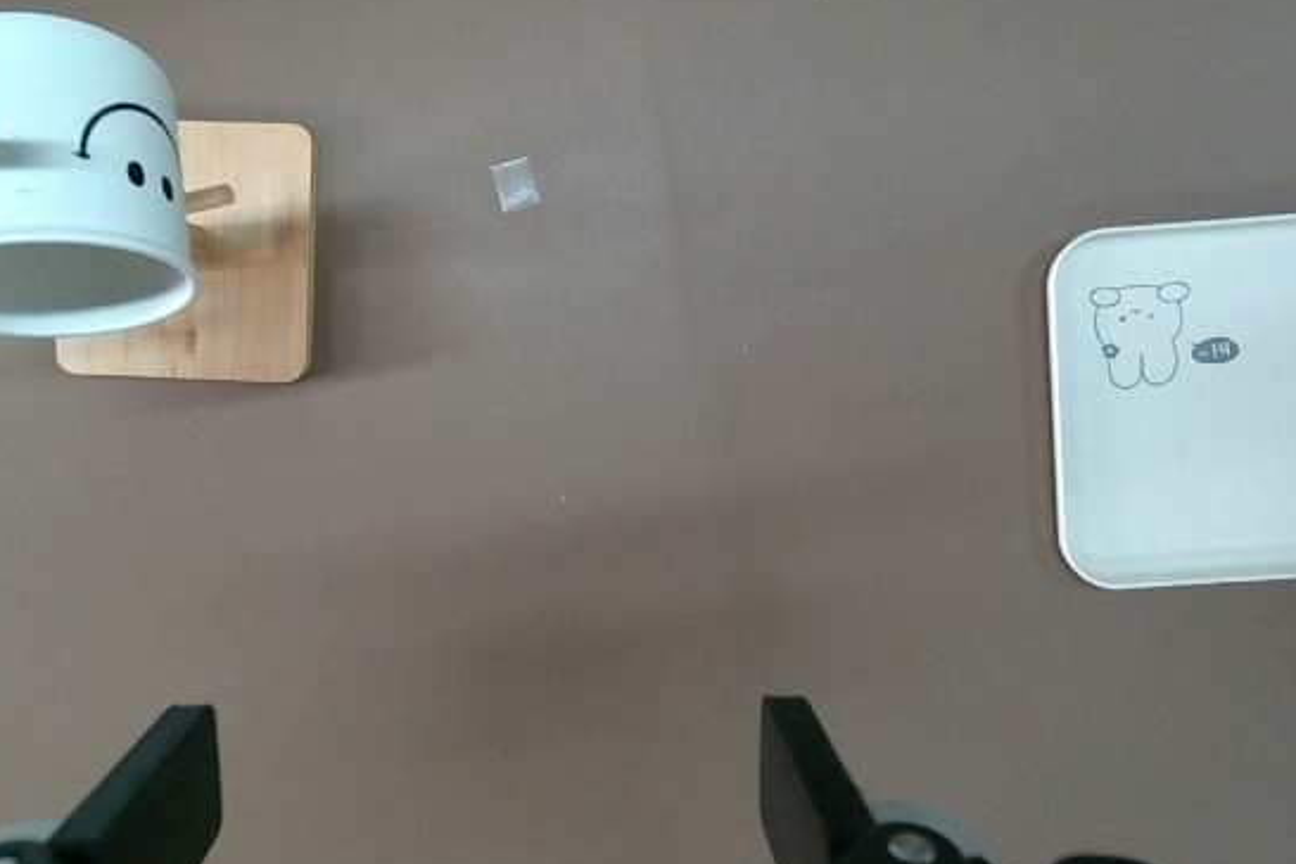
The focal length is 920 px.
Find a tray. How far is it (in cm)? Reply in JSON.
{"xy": [1176, 321], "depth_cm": 55.4}
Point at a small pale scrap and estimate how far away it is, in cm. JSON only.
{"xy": [511, 174], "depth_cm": 56.9}
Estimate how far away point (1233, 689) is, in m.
0.565
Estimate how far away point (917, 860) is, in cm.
10.1
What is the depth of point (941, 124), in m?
0.556
